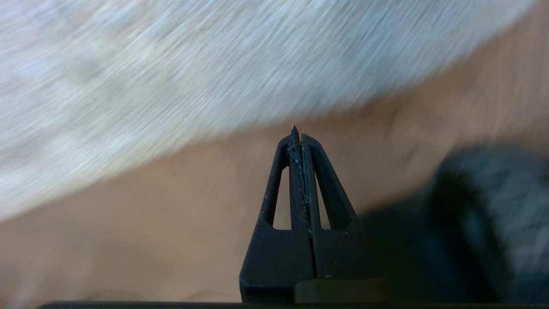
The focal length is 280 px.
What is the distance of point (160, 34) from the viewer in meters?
0.17

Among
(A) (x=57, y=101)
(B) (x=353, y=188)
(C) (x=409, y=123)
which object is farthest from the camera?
(B) (x=353, y=188)

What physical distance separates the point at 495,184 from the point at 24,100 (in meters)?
0.38

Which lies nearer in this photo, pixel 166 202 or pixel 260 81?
pixel 260 81

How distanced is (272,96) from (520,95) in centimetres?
23.5

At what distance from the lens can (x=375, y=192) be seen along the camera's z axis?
1.244 ft

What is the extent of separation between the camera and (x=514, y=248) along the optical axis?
223mm

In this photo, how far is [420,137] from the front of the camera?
0.970ft

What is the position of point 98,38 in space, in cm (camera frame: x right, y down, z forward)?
(-10.8, -7.3, 17.0)

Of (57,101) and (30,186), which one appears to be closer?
(57,101)

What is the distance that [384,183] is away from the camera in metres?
0.36

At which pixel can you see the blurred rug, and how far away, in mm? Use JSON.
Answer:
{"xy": [171, 65], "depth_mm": 189}

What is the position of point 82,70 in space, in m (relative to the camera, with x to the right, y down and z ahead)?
(-0.130, -0.059, 0.187)

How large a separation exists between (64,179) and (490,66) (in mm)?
407

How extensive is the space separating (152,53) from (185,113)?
5.6cm

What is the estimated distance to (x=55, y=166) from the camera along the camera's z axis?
0.861ft

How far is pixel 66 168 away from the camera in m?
0.27

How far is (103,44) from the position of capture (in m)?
0.17
